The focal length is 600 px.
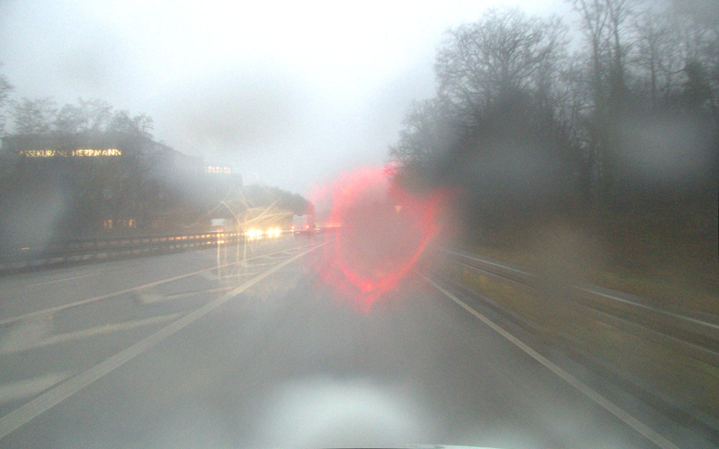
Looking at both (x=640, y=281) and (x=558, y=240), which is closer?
(x=640, y=281)

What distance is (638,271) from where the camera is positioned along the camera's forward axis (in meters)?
18.7

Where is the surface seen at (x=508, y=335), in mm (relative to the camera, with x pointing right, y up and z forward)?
(2032, -1544, 8584)

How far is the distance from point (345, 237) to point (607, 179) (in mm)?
25819

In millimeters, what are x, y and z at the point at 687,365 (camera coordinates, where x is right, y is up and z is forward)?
(3306, -1419, 6209)

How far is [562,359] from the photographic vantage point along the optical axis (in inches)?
273

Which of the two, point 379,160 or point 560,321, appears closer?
point 560,321

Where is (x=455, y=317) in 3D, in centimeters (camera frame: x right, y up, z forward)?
(154, -158, 1036)

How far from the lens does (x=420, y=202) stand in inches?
1896

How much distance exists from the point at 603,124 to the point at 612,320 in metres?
41.0

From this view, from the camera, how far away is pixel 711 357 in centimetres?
488

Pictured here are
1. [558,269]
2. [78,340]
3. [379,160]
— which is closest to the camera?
[78,340]

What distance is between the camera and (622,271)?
19.7 meters

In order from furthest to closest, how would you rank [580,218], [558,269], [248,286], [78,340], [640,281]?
[580,218] → [558,269] → [640,281] → [248,286] → [78,340]

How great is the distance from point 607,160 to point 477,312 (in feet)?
123

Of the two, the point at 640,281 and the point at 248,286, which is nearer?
the point at 248,286

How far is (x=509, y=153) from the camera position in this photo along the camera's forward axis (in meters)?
36.3

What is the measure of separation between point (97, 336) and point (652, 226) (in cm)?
1816

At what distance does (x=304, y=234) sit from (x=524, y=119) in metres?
38.0

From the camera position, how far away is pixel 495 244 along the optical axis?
32.4 meters

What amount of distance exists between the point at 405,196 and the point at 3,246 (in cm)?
2794

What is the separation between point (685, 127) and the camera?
2094cm

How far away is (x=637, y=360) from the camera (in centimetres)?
637
